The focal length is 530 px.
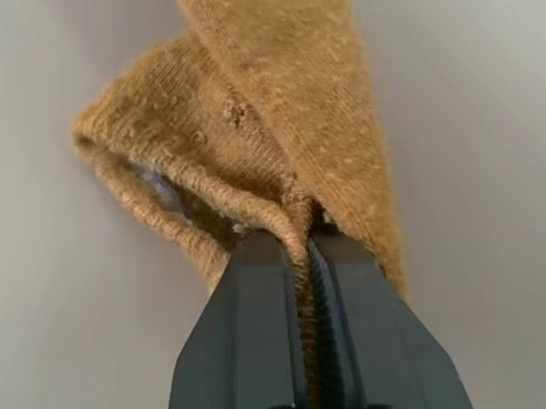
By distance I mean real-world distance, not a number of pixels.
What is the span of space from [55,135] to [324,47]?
0.06 metres

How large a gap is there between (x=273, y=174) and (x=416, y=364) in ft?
0.15

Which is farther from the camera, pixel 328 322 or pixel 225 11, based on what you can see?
pixel 225 11

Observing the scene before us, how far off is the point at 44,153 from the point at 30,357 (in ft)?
0.13

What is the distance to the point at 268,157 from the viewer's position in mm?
102

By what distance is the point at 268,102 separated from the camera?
100 millimetres

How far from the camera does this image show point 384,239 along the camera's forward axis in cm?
9.2

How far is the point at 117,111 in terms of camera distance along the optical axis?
104 mm

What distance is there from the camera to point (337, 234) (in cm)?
9.0

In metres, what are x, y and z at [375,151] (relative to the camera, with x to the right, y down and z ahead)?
(0.020, -0.010, 0.103)

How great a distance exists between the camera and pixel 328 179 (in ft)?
0.31

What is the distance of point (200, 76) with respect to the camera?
109mm

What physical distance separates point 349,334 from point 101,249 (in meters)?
0.06

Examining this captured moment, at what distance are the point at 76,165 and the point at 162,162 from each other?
0.02 metres

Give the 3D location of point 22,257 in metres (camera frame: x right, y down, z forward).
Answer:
(-0.050, 0.010, 0.101)

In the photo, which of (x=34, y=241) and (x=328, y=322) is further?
(x=34, y=241)

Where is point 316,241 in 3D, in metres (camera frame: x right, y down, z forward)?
(0.007, 0.006, 0.087)

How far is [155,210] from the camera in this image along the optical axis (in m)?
0.10

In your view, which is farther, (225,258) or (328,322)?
(225,258)

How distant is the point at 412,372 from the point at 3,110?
3.71 inches

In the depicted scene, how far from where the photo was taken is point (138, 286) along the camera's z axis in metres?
0.10
